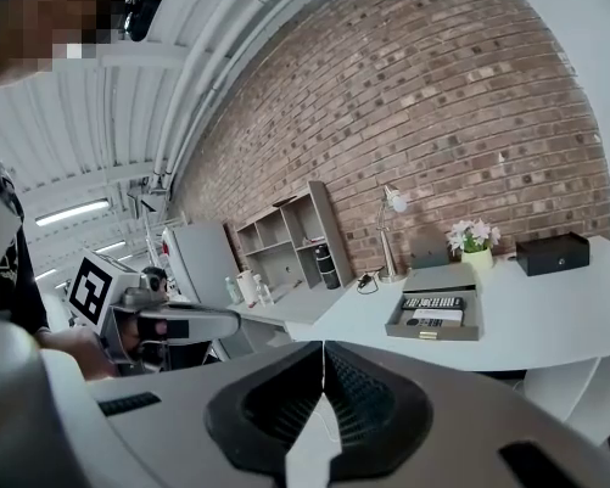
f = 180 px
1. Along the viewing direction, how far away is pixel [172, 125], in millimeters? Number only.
1536
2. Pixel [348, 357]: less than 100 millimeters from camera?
Yes
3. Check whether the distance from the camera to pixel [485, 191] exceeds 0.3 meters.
Yes
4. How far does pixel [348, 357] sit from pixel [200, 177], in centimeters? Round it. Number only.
262
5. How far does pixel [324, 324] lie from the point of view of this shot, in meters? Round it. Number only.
0.63
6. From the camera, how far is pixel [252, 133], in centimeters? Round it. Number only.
132
